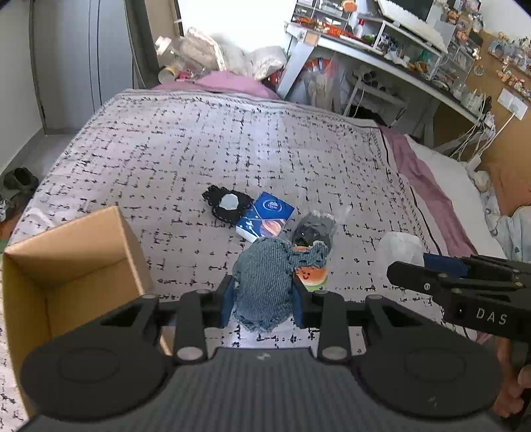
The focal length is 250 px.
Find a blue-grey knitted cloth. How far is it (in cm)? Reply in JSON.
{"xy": [262, 270], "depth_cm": 14.1}
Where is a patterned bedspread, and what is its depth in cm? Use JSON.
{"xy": [148, 155], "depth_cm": 40.4}
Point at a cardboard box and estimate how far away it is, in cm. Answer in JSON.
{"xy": [69, 275], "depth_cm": 22.1}
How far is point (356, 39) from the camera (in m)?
0.733
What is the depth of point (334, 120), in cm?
61.3
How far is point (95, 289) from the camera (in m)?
0.234
